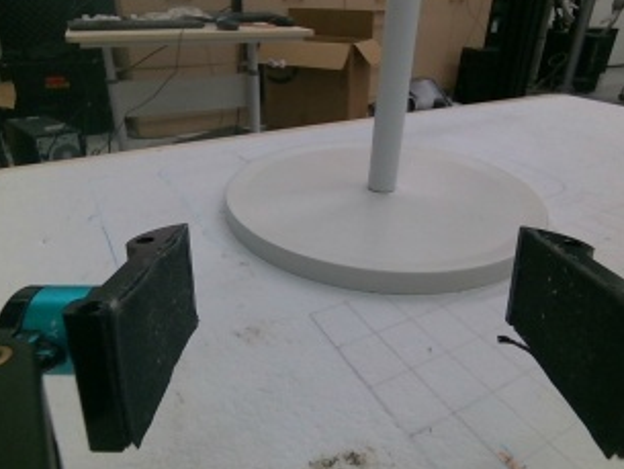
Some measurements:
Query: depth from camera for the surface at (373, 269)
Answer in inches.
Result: about 8.5 inches
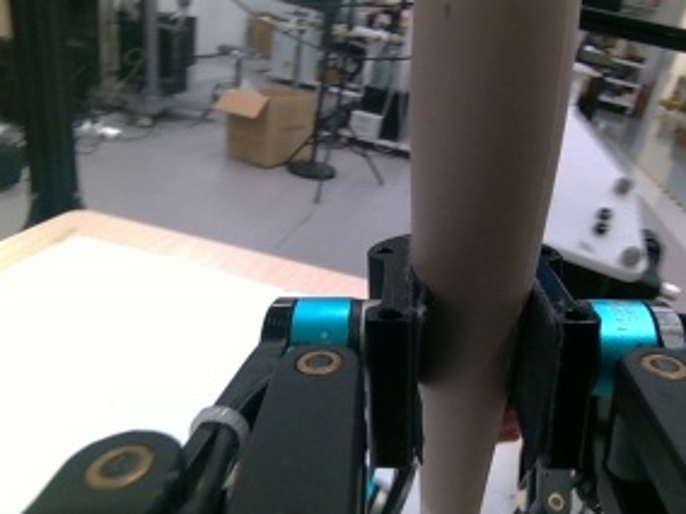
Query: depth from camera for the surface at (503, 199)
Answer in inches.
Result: about 2.9 inches
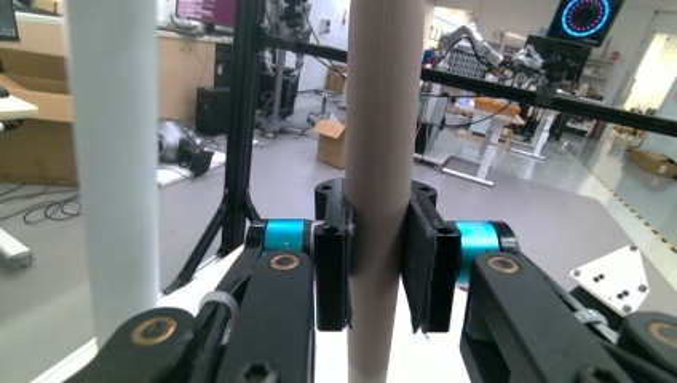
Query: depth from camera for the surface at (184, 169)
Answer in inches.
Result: about 90.3 inches
